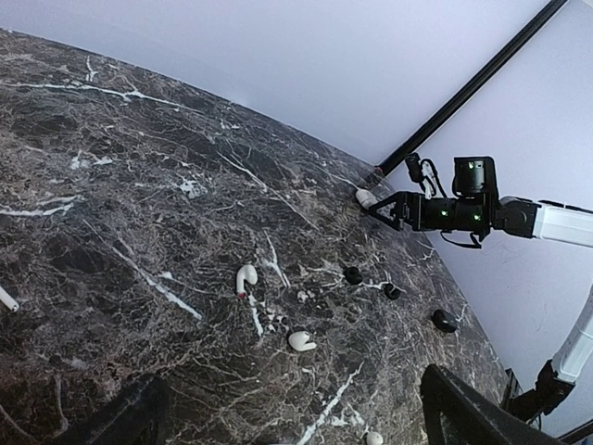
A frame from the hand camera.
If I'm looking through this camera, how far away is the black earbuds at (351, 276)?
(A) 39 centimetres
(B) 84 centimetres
A
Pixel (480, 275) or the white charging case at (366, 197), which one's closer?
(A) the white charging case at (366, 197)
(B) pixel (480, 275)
A
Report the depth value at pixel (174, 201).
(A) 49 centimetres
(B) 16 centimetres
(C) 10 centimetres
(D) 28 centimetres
D
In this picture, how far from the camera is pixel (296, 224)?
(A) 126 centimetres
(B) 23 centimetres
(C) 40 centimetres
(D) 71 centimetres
C
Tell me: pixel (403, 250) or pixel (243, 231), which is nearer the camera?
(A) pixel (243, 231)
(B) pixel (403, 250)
A
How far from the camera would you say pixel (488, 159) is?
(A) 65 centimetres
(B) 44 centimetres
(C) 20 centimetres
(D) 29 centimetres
B
